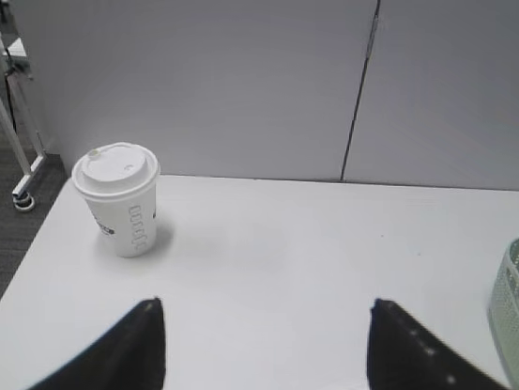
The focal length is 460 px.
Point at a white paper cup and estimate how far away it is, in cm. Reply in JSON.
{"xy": [114, 178], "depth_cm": 47.1}
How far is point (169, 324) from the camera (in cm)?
47.5
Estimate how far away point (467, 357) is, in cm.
46.4
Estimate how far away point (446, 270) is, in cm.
54.1
